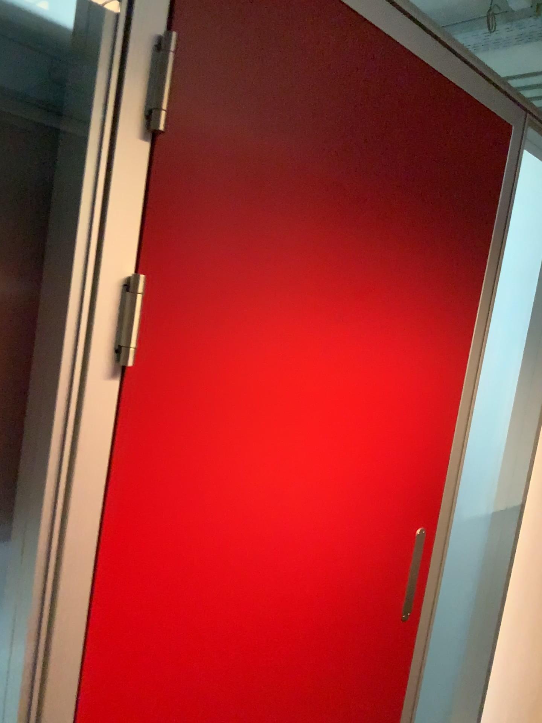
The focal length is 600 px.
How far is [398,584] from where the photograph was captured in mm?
1415

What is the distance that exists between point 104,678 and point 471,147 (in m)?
1.22

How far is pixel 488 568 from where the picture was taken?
6.30 feet

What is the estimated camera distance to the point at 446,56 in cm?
117

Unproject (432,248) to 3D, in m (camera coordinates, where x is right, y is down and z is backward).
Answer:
(0.34, -0.22, -1.27)

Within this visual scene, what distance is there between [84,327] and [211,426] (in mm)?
271

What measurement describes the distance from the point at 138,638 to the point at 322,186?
30.3 inches

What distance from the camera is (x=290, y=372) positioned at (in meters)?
1.04

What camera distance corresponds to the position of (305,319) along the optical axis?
104 centimetres

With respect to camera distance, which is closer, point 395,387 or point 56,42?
point 56,42

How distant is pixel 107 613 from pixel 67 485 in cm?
21

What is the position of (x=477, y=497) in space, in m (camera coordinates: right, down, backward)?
(0.67, 0.46, -1.95)

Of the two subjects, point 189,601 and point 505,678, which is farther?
point 505,678

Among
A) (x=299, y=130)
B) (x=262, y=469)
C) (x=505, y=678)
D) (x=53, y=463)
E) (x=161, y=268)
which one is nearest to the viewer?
(x=53, y=463)

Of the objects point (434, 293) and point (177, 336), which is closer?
point (177, 336)

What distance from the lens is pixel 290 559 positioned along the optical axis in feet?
3.69

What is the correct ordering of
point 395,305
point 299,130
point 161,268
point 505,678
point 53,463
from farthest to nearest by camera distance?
point 505,678
point 395,305
point 299,130
point 161,268
point 53,463

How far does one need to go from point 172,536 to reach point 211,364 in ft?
0.88

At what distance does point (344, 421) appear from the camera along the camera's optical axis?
3.83ft

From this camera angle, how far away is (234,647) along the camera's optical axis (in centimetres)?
106

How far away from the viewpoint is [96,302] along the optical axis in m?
0.76

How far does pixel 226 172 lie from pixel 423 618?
4.03 ft

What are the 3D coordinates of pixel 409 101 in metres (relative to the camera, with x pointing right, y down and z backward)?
(0.26, -0.47, -1.13)
